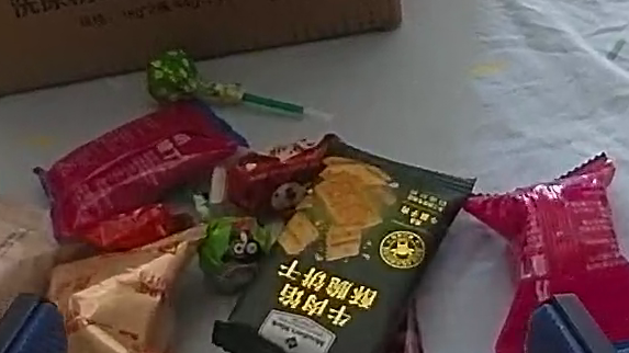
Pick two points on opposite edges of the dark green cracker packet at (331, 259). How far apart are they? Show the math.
Real size ≈ 4.5 cm
Edges: (279, 236), (412, 296)
Size in pixels = sqrt((412 - 279)^2 + (296 - 236)^2) = 146 px
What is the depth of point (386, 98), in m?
0.286
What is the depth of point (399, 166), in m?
0.229
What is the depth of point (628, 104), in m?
0.256
